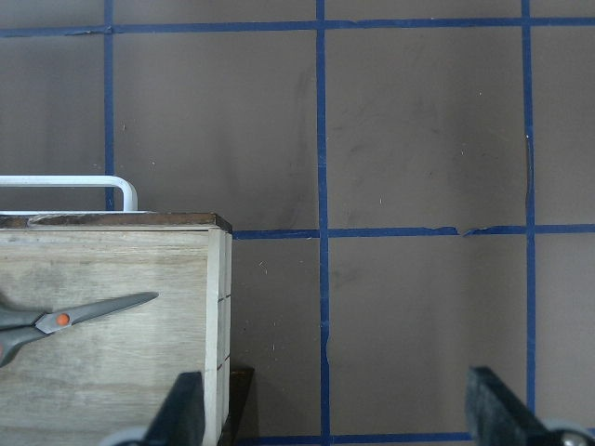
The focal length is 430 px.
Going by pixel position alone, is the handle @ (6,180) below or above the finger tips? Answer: The handle @ (6,180) appears above the finger tips in the image.
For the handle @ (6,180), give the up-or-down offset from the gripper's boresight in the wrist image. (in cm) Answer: I'd say 7.3 centimetres up.
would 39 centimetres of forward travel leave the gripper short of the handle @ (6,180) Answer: Nope.
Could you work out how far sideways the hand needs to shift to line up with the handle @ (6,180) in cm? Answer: That's 25.1 centimetres to the left.
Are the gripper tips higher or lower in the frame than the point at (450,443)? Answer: In the frame, the gripper tips appear higher than the point at (450,443).
